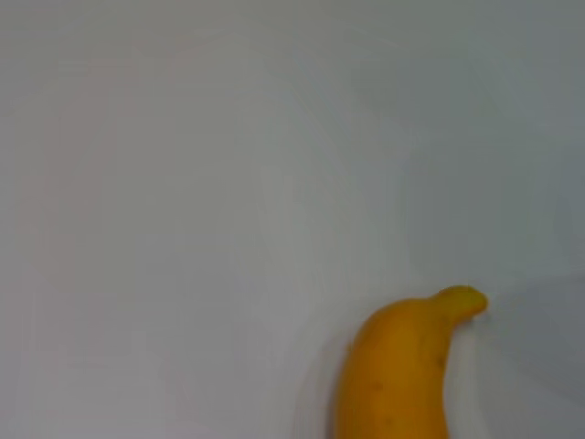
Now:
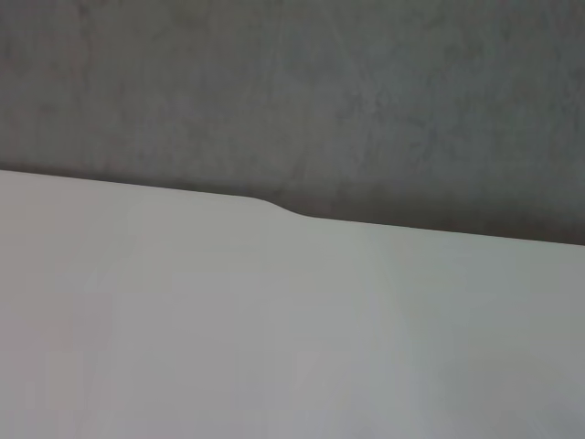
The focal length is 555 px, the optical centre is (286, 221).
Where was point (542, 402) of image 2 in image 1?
[418, 138]
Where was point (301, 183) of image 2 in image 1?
out of view
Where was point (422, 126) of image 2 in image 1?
out of view
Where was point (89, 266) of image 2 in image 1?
out of view
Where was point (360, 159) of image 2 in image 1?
out of view
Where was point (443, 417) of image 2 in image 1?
[297, 165]
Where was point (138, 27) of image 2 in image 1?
out of view
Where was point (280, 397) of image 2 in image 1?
[85, 162]
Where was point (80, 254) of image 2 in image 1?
out of view
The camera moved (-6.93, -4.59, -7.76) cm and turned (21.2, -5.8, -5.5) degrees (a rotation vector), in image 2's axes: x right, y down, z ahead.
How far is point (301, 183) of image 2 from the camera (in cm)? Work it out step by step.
Same point in image 1: out of view, so can't triangulate
Depth ~ 56.0 cm
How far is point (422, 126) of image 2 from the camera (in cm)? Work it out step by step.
Same point in image 1: out of view, so can't triangulate
Depth ~ 53.3 cm
